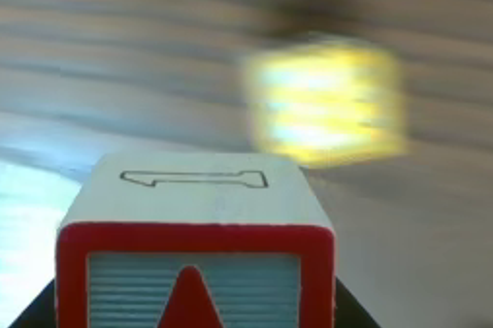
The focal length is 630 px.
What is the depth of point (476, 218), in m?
0.213
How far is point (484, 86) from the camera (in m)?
0.205
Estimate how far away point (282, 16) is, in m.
0.200
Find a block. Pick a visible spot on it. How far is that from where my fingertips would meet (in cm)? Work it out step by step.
Where the fingertips would meet: pixel (182, 304), depth ≈ 9.5 cm
Block: pixel (195, 247), depth ≈ 6.5 cm
Ahead = object depth - fingertip depth = 6.5 - 9.5 = -3.0 cm
Right of the fingertips ≈ 0.2 cm
Down from the fingertips ≈ -1.7 cm
Total distance = sqrt(ahead^2 + right^2 + down^2) = sqrt((-3.0)^2 + 0.2^2 + (-1.7)^2) = 3.5 cm
